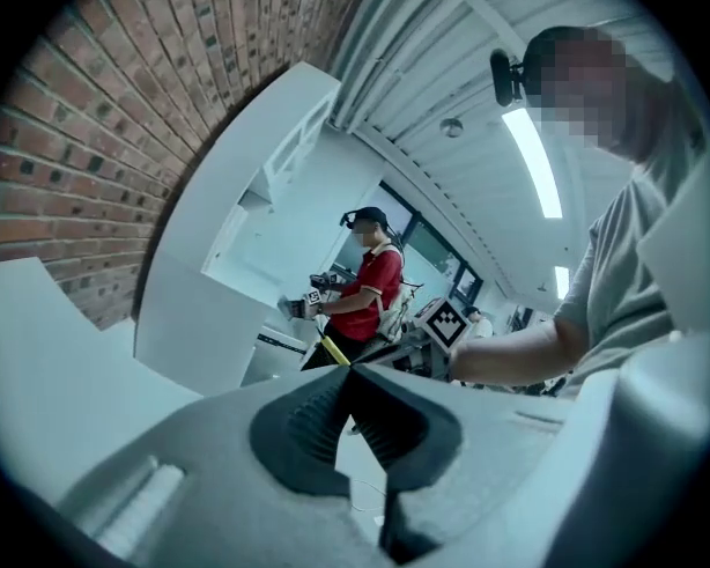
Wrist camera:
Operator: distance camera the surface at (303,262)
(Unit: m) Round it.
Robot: Approximately 1.97m.
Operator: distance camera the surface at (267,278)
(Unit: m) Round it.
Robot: Approximately 1.13m.
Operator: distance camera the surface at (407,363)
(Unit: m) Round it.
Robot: Approximately 0.23m.
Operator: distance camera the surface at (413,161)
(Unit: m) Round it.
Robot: Approximately 2.08m.
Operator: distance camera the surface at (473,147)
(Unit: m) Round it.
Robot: Approximately 1.39m.
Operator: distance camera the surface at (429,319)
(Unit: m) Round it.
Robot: Approximately 0.23m.
